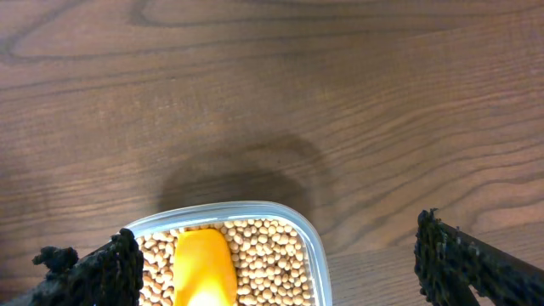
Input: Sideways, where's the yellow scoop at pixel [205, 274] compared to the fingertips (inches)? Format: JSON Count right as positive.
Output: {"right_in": -1.6}
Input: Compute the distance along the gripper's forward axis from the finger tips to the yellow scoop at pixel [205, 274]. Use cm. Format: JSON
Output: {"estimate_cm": 5.7}
